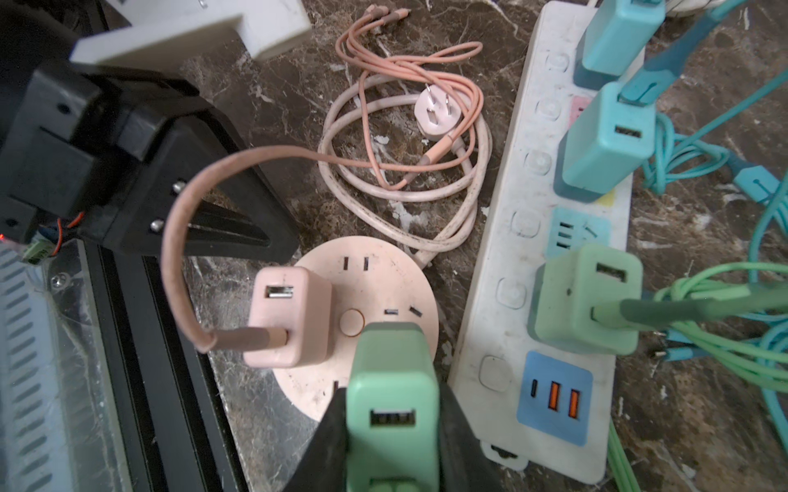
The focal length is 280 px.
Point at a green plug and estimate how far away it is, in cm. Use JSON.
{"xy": [392, 370], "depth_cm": 7.7}
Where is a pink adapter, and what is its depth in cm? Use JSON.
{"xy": [289, 315], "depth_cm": 11.7}
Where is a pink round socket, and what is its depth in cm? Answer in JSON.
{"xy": [384, 285], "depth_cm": 16.4}
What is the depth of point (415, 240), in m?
0.171
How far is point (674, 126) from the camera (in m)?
0.217
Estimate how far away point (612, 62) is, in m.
0.173
